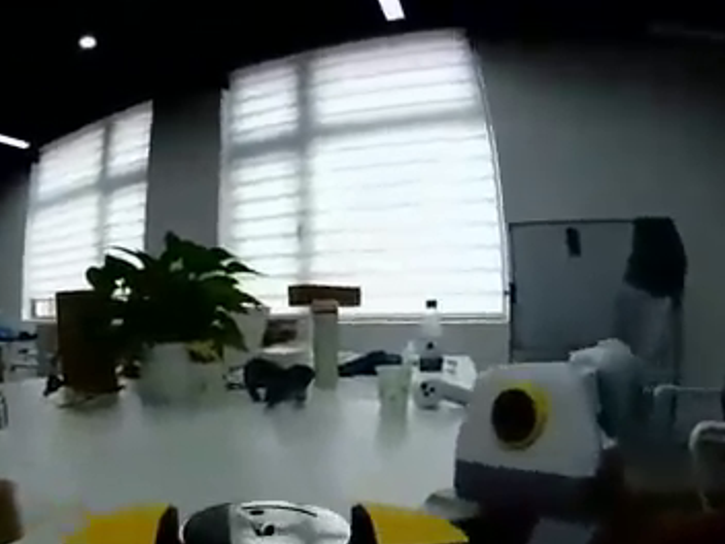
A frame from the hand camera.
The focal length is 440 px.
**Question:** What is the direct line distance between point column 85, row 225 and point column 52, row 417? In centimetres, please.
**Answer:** 303 centimetres

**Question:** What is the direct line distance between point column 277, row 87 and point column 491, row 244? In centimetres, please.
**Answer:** 168 centimetres

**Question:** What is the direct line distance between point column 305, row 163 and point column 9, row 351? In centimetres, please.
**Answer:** 232 centimetres

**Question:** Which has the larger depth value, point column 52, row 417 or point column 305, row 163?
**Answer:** Point column 305, row 163

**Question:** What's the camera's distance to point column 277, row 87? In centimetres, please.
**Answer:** 268 centimetres

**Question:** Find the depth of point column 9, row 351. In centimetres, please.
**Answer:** 211 centimetres

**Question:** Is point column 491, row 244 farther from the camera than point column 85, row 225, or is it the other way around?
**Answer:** Point column 85, row 225

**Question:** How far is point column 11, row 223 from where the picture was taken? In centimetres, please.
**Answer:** 328 centimetres

